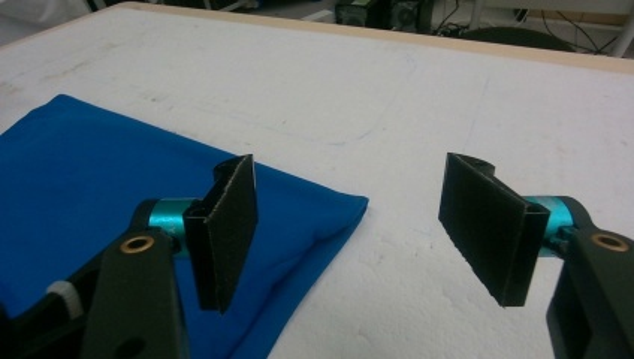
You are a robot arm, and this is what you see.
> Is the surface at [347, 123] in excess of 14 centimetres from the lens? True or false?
True
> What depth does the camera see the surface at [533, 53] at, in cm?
33.8
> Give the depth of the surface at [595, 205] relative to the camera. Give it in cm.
19.6
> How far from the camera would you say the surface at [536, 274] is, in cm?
16.9
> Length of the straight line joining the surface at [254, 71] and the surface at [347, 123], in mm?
150
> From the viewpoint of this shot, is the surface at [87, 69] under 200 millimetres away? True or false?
False
